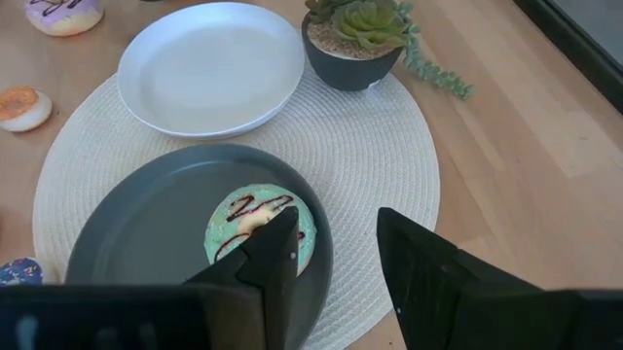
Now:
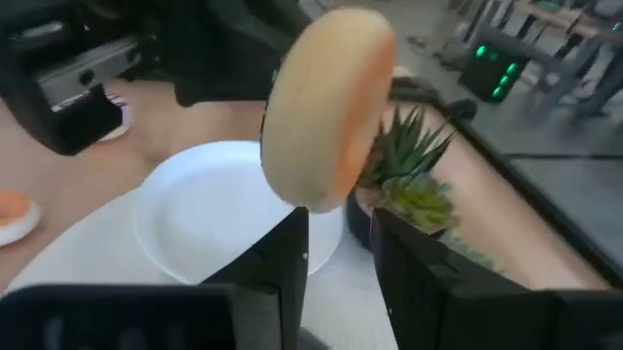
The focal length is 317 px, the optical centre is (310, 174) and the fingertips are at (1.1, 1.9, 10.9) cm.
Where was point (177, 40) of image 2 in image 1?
out of view
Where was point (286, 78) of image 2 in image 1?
out of view
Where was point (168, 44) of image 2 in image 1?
out of view
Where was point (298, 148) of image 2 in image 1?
out of view
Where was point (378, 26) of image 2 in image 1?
out of view
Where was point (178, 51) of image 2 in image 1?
out of view
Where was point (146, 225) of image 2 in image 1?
[135, 98]
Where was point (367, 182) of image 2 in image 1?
[319, 18]
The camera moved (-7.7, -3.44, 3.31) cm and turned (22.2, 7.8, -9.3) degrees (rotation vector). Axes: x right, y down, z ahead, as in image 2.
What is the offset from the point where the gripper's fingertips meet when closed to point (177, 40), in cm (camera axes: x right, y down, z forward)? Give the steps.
In image 1: out of view, so can't triangulate
Estimated depth ~ 12.4 cm
Right of the camera = (x - centre x) * depth / focal length = (177 - 310) * 12.4 / 317 = -5.2 cm
Down from the camera = (y - centre y) * depth / focal length = (40 - 174) * 12.4 / 317 = -5.2 cm
Offset = (right, down, depth) - fingertips = (-5.2, -5.2, 12.4) - (1.1, 1.9, 10.9) = (-6.3, -7.1, 1.5) cm
Between the fingers? no
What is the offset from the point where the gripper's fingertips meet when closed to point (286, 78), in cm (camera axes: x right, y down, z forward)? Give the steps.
In image 1: out of view, so can't triangulate
Estimated depth ~ 10.0 cm
Right of the camera = (x - centre x) * depth / focal length = (286 - 310) * 10.0 / 317 = -0.8 cm
Down from the camera = (y - centre y) * depth / focal length = (78 - 174) * 10.0 / 317 = -3.0 cm
Offset = (right, down, depth) - fingertips = (-0.8, -3.0, 10.0) - (1.1, 1.9, 10.9) = (-1.9, -4.9, -0.9) cm
Between the fingers? no
